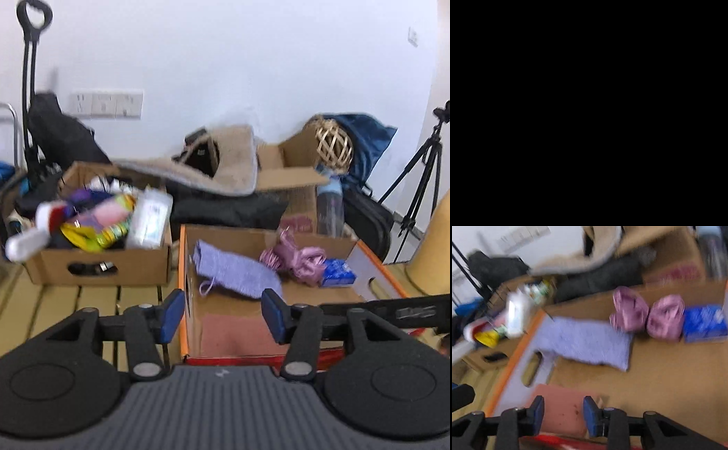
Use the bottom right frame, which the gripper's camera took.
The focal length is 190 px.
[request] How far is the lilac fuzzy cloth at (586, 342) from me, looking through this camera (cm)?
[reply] I'd estimate 28.8 centimeters.
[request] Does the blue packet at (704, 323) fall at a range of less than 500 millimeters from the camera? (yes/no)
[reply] yes
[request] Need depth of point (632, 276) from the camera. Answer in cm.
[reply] Roughly 32.2 centimeters from the viewpoint.
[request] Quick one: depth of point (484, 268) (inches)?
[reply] About 24.4 inches from the camera.
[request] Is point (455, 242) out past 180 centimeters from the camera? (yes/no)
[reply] no
